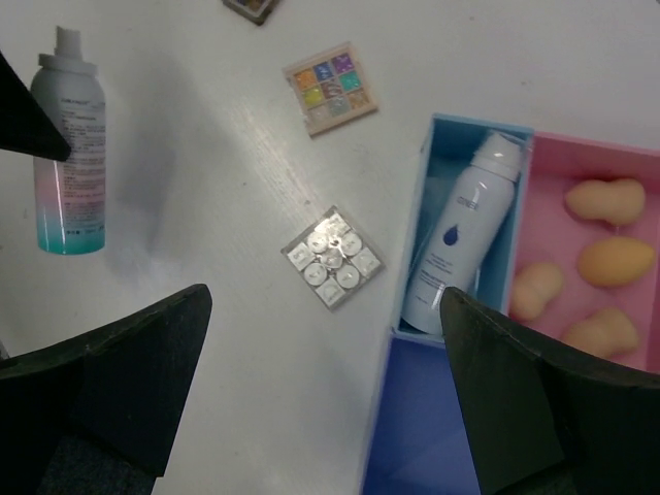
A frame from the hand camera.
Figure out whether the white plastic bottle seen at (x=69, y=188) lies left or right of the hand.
left
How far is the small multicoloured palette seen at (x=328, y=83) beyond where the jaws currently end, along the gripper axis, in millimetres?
284
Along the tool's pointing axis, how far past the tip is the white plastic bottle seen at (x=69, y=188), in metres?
0.131
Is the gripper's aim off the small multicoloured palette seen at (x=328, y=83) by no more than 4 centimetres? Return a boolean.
false
